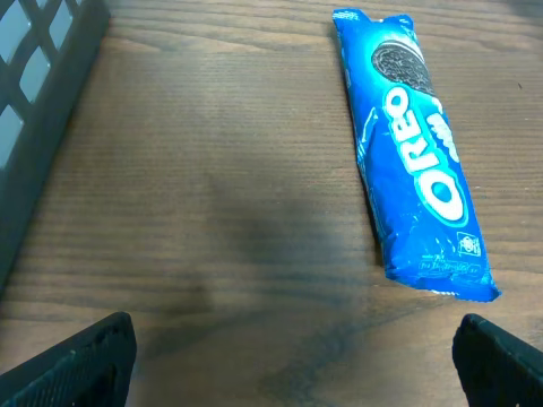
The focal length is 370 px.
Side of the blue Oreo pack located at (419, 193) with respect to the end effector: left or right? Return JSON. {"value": "right"}
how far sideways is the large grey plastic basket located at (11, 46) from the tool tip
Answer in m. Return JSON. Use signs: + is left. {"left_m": 0.112}
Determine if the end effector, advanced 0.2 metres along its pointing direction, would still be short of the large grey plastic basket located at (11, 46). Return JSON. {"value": false}
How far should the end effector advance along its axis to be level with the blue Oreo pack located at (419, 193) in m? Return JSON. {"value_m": 0.094}
